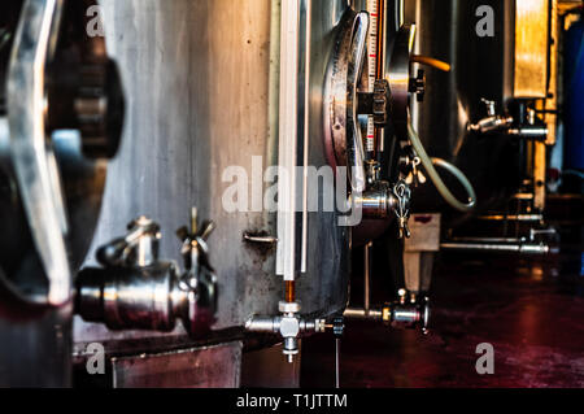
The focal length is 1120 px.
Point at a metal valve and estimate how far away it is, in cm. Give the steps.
Pixel: (151, 282)
Opposite edges: (77, 291), (214, 275)
Size in the image = √((214 − 77)² + (291 − 275)²) = 138 px
True size ≈ 16.7 cm
Distance = focal length × true size / size in the image = 1120 × 16.7 / 138 = 135.5 cm
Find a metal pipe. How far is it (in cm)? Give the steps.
Pixel: (367, 275)
Opposite edges: (367, 243), (367, 310)
Size in the image = 310 − 243 = 67 px
True size ≈ 16.2 cm
Distance = focal length × true size / size in the image = 1120 × 16.2 / 67 = 270.8 cm
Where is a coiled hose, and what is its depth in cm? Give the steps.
Pixel: (439, 179)
Opposite edges: (408, 125), (473, 209)
Size in the image = √((473 − 408)² + (209 − 125)²) = 106 px
True size ≈ 28.3 cm
Distance = focal length × true size / size in the image = 1120 × 28.3 / 106 = 299.0 cm
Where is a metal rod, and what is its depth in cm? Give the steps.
Pixel: (498, 247)
Opposite edges: (440, 245), (550, 249)
Size in the image = √((550 − 440)² + (249 − 245)²) = 110 px
True size ≈ 38.9 cm
Distance = focal length × true size / size in the image = 1120 × 38.9 / 110 = 396.1 cm
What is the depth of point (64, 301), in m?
1.247
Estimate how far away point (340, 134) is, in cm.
174.7
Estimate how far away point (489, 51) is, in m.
3.629
